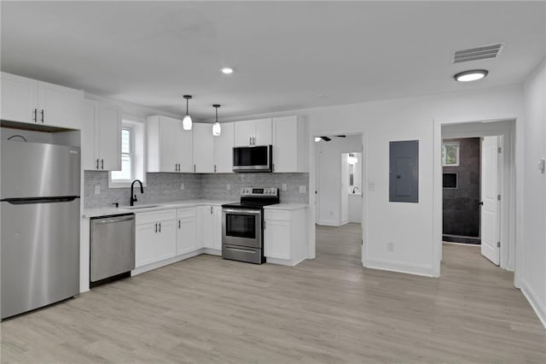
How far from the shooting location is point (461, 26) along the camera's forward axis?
2377 mm

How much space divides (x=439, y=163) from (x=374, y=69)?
1.81 m

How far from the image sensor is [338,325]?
2.88m

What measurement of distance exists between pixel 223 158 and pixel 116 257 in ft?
7.98

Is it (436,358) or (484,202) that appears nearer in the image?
(436,358)

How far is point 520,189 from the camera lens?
382cm

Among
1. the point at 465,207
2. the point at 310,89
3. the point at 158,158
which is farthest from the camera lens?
the point at 465,207

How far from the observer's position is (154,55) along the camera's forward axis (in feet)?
9.81

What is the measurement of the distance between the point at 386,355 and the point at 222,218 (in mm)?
3411

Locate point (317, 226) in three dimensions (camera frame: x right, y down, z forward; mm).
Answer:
(1262, 1238, 8898)

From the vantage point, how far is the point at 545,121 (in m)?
2.99

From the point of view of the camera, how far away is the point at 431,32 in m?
2.48

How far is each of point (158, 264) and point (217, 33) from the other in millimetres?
3514

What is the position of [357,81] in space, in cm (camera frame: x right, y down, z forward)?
(101, -120, 378)

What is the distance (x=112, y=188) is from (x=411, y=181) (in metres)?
4.33

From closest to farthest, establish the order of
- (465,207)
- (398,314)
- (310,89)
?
1. (398,314)
2. (310,89)
3. (465,207)

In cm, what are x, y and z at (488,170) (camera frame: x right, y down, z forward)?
(363, -19, 532)

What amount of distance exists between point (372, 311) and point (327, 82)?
103 inches

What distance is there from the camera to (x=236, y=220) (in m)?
5.13

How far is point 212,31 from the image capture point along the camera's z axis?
2479 mm

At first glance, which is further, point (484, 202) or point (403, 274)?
point (484, 202)

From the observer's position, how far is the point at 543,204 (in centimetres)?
304

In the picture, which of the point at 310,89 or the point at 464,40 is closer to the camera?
the point at 464,40
